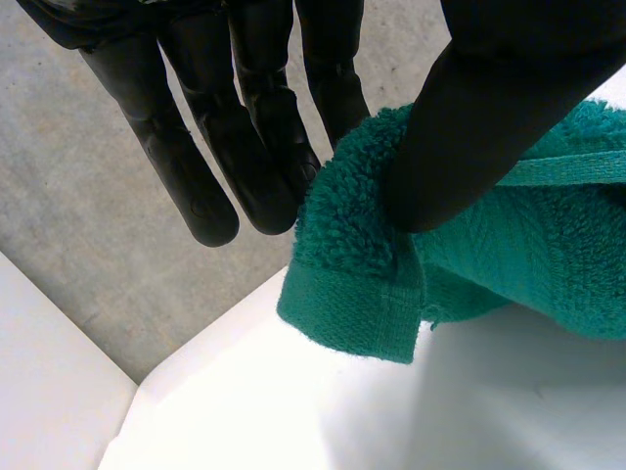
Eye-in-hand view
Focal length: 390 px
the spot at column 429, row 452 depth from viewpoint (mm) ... 213
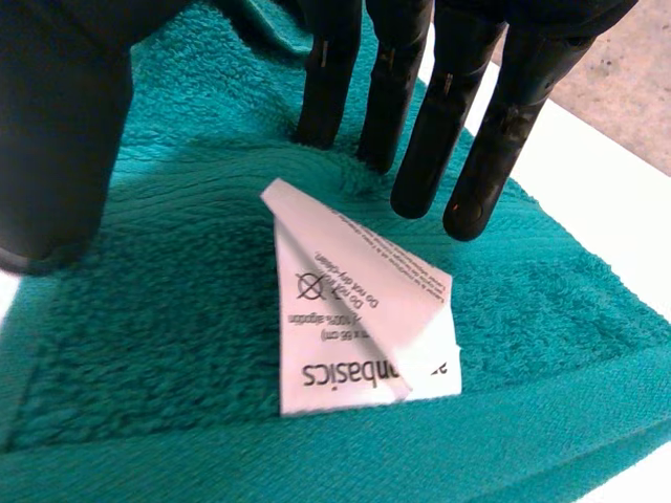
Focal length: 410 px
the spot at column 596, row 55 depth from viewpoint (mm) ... 582
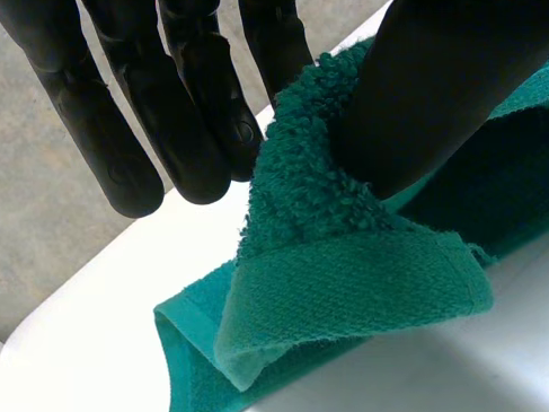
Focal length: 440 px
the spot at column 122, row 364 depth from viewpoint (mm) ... 368
